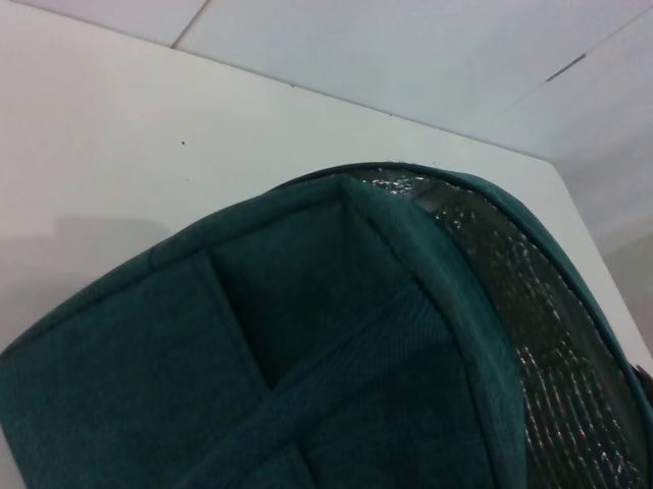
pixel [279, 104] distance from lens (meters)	0.487
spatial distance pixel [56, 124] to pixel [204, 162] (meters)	0.094
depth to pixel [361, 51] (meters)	0.493
